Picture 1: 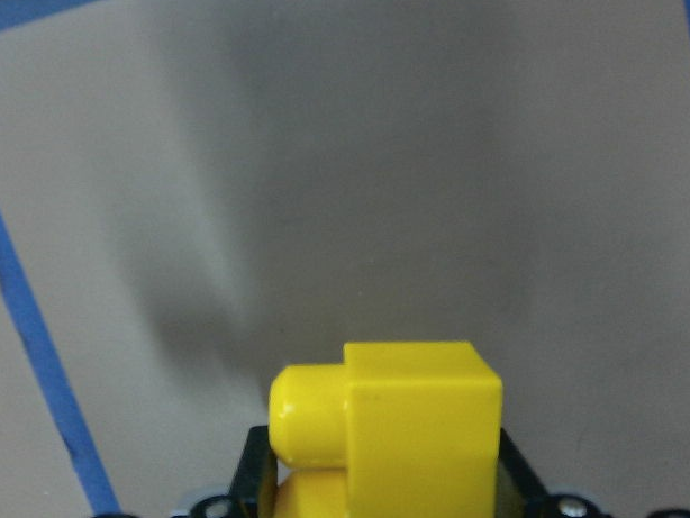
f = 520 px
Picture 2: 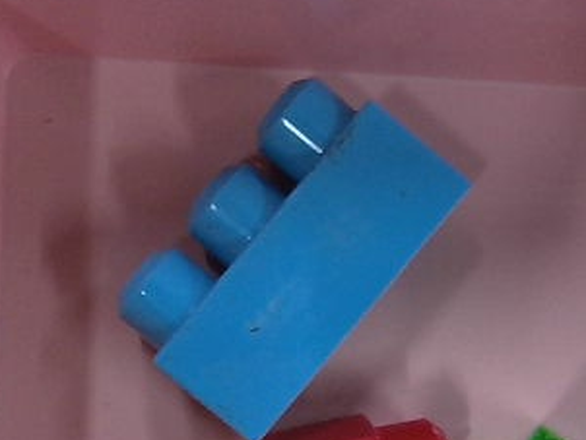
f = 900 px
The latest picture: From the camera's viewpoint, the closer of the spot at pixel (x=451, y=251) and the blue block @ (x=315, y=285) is the blue block @ (x=315, y=285).
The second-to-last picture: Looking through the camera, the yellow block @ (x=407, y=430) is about 12 cm away.
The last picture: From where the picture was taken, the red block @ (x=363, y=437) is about 26 cm away.
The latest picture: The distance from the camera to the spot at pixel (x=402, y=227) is 25 cm.
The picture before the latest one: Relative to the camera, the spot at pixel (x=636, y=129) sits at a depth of 18 cm.
